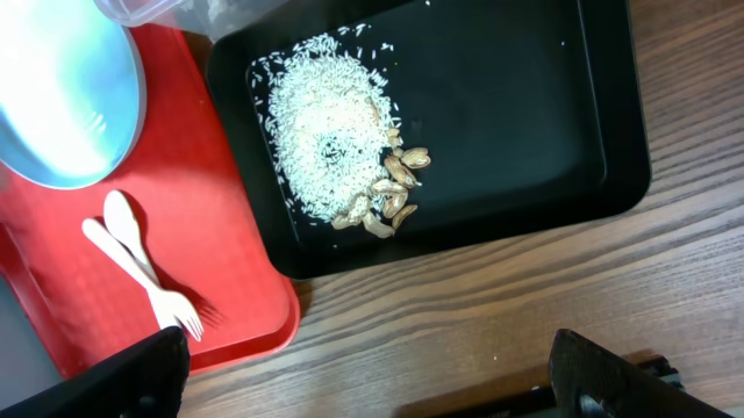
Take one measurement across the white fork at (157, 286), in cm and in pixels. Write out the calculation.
Physical span ~ 15.4 cm
Endpoints: (85, 219), (202, 329)
Span in the image = sqrt((202 - 85)**2 + (329 - 219)**2) = 161 px
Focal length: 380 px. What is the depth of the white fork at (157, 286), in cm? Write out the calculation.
Distance = focal length * physical span / span in the image = 380 * 15.4 / 161 = 36.3 cm
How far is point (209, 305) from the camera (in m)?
0.36
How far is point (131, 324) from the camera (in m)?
0.39
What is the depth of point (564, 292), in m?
0.30
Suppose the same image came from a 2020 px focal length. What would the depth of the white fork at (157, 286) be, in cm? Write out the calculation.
Distance = focal length * physical span / span in the image = 2020 * 15.4 / 161 = 193.2 cm
